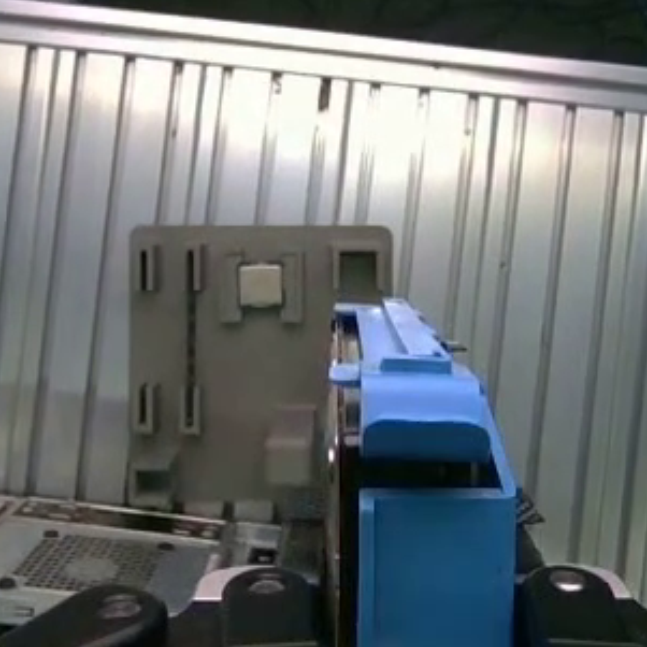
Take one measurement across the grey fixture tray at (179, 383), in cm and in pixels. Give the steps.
True size ≈ 23.0 cm
Edge pixels: (261, 226), (261, 514)
Apparent size = 514 − 226 = 288 px
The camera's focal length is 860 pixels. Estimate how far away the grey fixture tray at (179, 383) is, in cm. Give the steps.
Distance from the camera = focal length × true size / apparent size = 860 × 23.0 / 288 = 68.7 cm
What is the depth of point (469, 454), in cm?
12.0
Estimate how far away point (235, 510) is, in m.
0.678
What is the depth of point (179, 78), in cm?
69.1
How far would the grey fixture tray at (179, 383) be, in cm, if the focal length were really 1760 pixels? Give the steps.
Distance from the camera = focal length × true size / apparent size = 1760 × 23.0 / 288 = 140.6 cm
